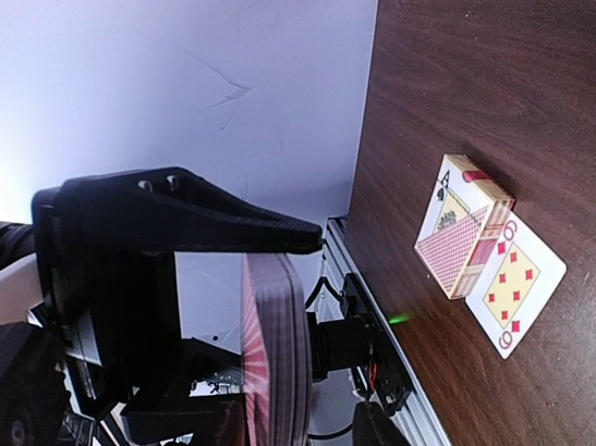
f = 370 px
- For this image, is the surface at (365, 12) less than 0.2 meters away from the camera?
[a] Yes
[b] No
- b
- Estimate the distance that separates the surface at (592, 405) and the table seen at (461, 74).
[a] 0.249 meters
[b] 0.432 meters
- a
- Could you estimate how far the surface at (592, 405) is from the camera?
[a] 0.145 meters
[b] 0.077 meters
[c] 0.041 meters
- a
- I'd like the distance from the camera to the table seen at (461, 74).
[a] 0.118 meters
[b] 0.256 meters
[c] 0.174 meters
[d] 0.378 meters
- b
